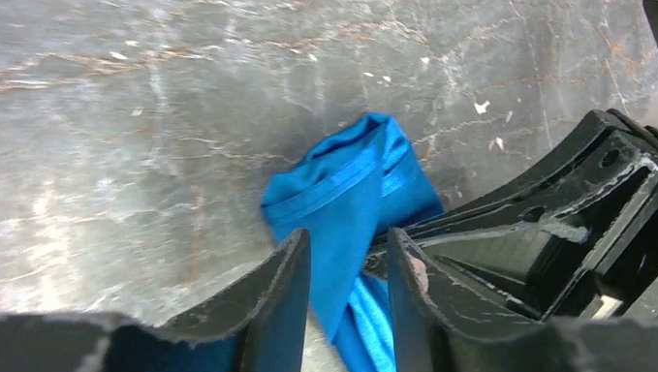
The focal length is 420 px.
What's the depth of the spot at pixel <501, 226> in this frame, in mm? 162 mm
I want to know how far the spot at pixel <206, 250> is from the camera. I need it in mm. 181 mm
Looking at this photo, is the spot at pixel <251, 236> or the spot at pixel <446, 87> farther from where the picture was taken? the spot at pixel <446, 87>
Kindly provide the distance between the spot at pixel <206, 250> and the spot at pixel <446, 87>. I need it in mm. 149 mm
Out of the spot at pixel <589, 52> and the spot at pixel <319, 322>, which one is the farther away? the spot at pixel <589, 52>
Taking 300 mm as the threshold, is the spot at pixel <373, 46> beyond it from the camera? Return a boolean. false
